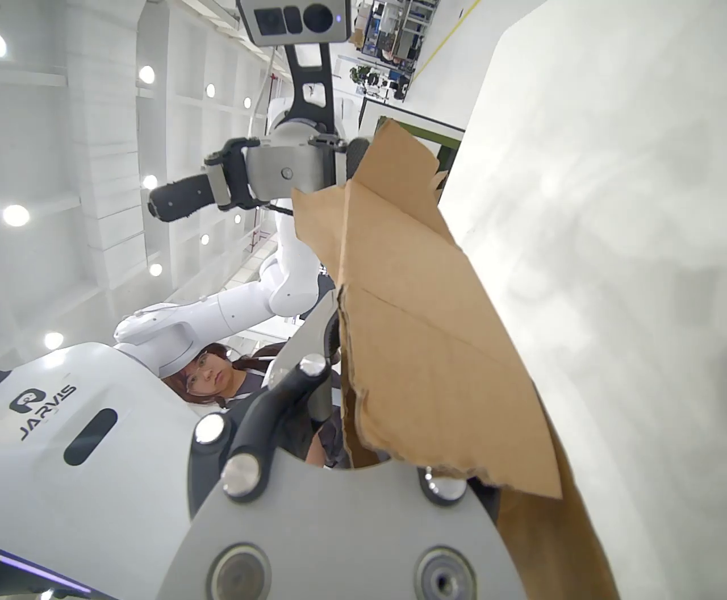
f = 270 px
(1) need distance point (74, 151) to point (122, 294)
Report lengths in meters. Tell me briefly.
Solution: roughly 2.25 meters
(2) Is point (168, 141) set back farther from the camera than point (105, 23)?
Solution: Yes.
(3) Could you estimate how far point (122, 294) is from the camera, in meters? Tell me briefly.
Solution: Close to 4.42 meters.
(4) Point (154, 484) is how far from the camera, in meters? Tell me briefly.
Solution: Roughly 0.30 meters.
